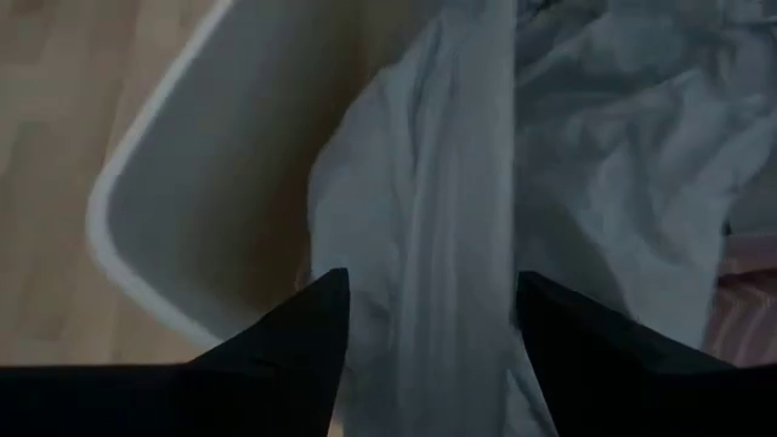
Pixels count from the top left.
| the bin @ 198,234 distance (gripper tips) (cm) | 11 |
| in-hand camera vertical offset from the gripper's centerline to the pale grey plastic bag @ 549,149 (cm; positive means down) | -3 |
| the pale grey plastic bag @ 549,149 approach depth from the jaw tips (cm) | 6 |
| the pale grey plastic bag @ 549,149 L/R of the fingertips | right |
